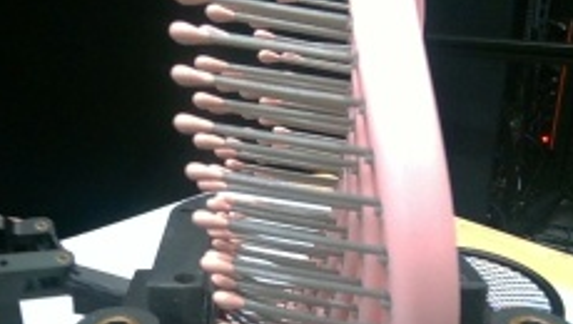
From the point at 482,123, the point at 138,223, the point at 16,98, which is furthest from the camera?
the point at 482,123

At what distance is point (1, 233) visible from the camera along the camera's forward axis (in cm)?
21.4

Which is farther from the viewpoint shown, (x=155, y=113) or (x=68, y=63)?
(x=155, y=113)

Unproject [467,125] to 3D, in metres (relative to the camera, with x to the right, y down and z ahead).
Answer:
(0.494, -0.096, 1.547)

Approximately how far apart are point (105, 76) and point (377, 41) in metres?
1.23

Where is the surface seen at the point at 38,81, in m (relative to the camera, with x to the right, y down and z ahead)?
(-0.520, -0.170, 1.112)

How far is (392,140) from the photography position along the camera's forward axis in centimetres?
6.5

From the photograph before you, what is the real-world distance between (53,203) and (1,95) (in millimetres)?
266

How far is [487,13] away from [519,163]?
2.014 ft

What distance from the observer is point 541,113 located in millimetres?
1907

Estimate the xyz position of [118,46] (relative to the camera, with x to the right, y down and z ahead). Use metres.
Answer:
(-0.380, -0.260, 1.216)

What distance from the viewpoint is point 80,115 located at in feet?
3.92

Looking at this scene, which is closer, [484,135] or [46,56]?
[46,56]

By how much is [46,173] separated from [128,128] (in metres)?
0.22

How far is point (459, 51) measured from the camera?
1.21 metres

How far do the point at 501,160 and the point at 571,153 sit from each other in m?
0.29

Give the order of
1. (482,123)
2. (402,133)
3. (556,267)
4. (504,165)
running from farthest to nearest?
(504,165) → (482,123) → (556,267) → (402,133)

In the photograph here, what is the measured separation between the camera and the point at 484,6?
1.44 meters

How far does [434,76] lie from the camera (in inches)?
60.09

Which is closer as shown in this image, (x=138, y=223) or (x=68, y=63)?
(x=138, y=223)

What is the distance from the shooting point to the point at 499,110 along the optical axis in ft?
5.00

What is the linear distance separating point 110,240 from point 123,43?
0.81 metres

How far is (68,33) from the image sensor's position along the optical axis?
1.14 meters
